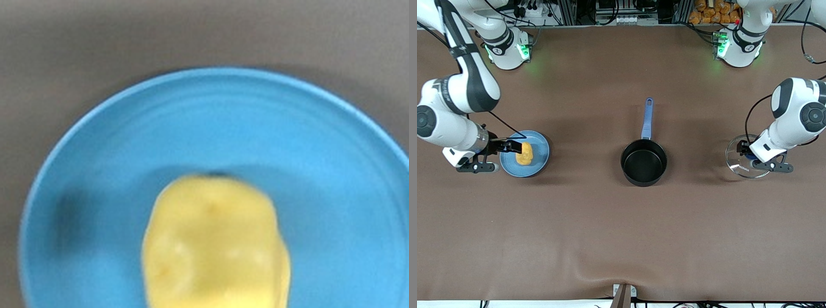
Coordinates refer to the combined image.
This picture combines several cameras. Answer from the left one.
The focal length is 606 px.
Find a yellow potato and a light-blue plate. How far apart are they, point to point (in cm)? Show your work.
Yellow potato: pixel (216, 274), depth: about 23.7 cm
Light-blue plate: pixel (370, 204), depth: about 27.0 cm
Offset in the image plane: about 7.3 cm
Depth offset = 27.0 - 23.7 = 3.3 cm
Distance = sqrt(offset in the image plane^2 + depth offset^2) = sqrt(7.3^2 + 3.3^2) = 8.0 cm
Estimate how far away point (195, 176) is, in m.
0.28
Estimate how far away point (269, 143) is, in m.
0.27
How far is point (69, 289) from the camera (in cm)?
30.8
